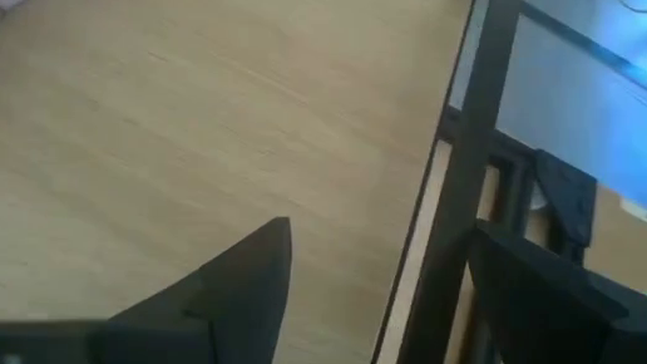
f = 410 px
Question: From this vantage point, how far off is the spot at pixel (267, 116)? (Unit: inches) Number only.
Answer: 11.7

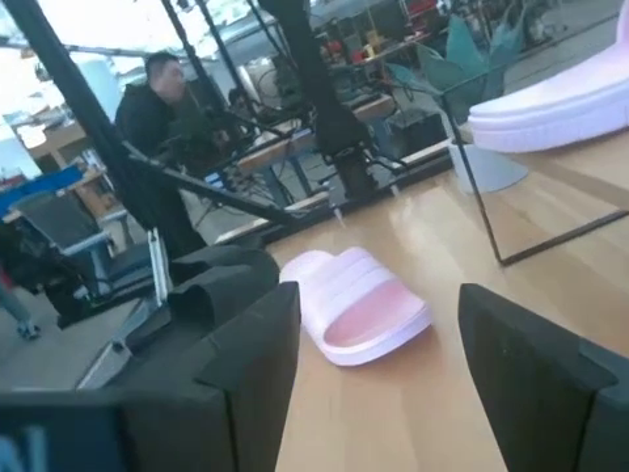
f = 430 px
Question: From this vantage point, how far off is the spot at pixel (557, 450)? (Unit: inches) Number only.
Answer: 2.5

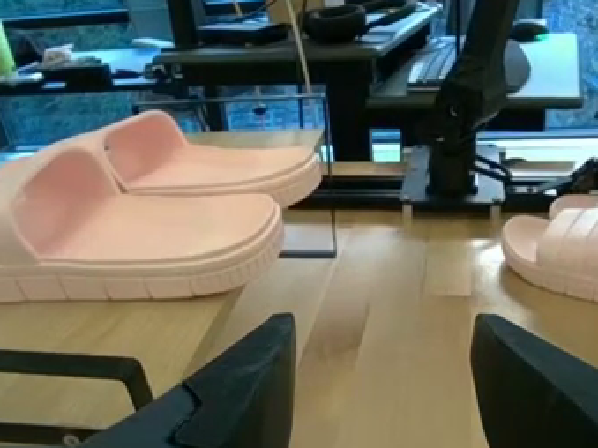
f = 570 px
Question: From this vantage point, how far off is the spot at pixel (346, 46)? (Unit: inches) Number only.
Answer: 40.4

